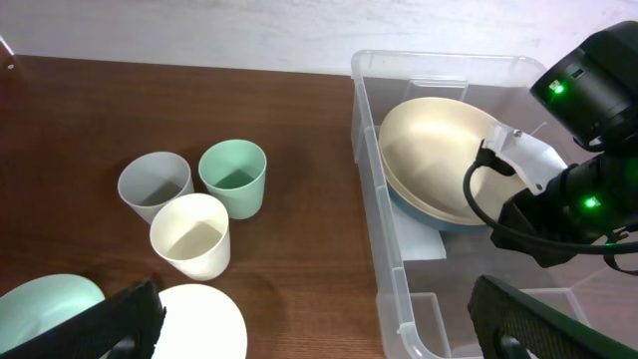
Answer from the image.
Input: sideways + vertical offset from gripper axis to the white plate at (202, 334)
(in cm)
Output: left 12.0 cm and down 21.8 cm
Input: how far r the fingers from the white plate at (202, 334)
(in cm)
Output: about 29.5 cm
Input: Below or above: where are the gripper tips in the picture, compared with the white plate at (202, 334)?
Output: above
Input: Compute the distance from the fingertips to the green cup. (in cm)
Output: about 34.1 cm
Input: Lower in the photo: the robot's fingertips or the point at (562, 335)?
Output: the point at (562, 335)
